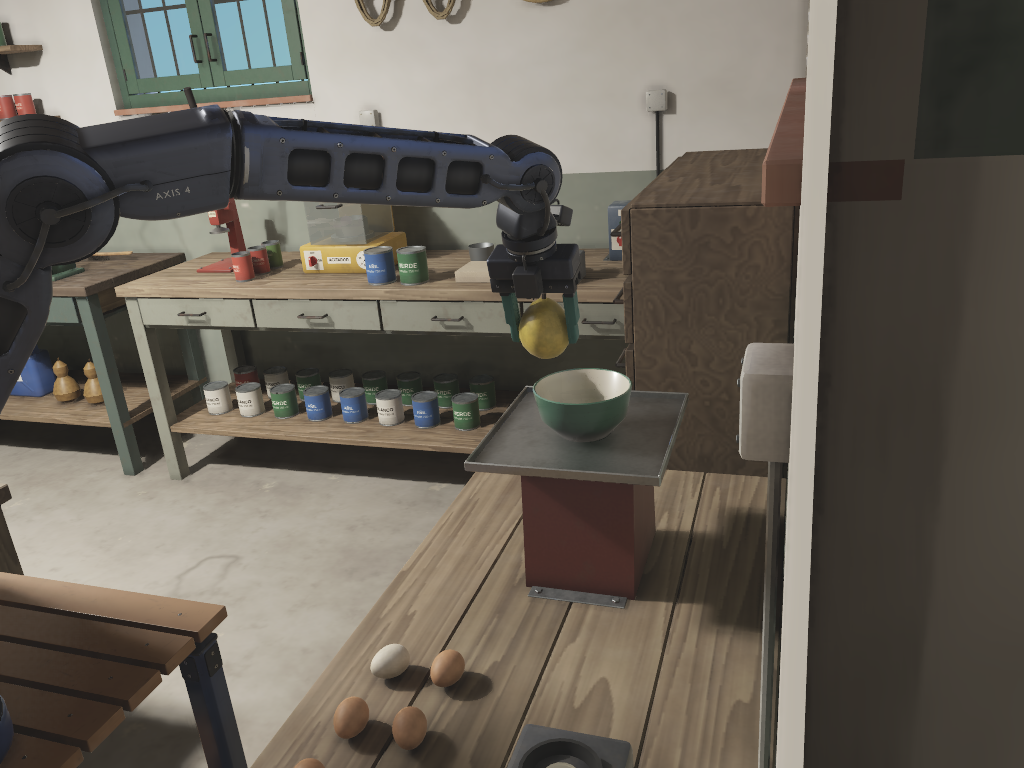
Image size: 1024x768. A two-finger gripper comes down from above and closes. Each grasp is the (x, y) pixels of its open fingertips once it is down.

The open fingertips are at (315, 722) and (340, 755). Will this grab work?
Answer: No

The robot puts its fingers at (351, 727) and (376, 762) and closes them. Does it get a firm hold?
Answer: No

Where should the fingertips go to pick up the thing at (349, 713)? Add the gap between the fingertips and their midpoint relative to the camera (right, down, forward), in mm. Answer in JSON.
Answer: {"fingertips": [[325, 727], [378, 726]], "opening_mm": 67, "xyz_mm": [-198, 425, 1035]}

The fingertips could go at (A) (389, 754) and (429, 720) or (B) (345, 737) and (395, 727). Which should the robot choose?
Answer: A

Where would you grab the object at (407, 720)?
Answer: [[386, 743], [436, 732]]

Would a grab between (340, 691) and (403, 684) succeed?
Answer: No

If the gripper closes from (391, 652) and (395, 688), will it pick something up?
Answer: Yes

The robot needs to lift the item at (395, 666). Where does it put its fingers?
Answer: [[366, 674], [415, 666]]

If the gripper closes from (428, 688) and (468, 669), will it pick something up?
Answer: Yes

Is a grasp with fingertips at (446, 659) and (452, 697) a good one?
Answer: Yes

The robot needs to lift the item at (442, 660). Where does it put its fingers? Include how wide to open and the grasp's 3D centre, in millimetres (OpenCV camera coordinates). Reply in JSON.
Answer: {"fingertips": [[425, 681], [472, 673]], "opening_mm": 63, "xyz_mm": [-83, 389, 1105]}

